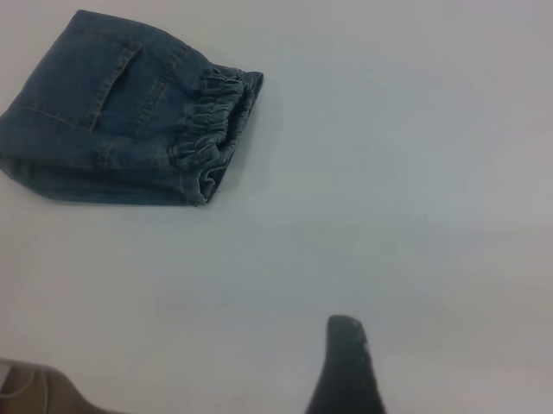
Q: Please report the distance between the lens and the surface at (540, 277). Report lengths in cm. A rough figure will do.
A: 43cm
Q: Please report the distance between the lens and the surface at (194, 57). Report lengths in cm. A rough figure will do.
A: 58cm
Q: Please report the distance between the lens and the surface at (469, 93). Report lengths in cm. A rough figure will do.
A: 54cm
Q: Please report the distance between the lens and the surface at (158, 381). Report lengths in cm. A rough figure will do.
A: 41cm
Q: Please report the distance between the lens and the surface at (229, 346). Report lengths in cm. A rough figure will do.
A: 42cm
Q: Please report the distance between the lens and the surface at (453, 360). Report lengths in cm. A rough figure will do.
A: 40cm
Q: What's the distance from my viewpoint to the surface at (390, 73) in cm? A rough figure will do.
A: 57cm
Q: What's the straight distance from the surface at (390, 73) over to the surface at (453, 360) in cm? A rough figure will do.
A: 31cm
